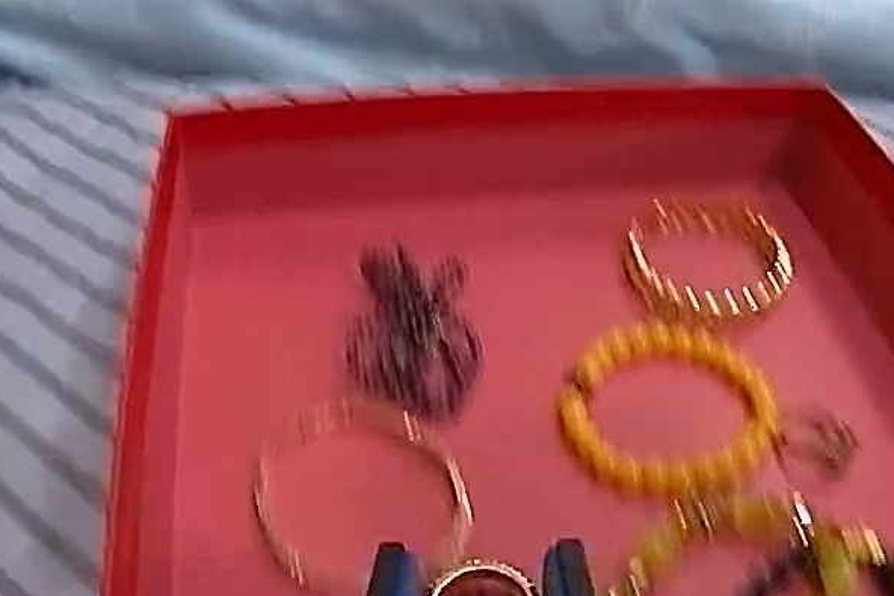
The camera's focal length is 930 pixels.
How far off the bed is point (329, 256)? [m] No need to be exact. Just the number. 0.00
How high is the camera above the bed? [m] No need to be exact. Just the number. 0.21
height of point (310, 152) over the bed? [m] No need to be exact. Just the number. 0.03
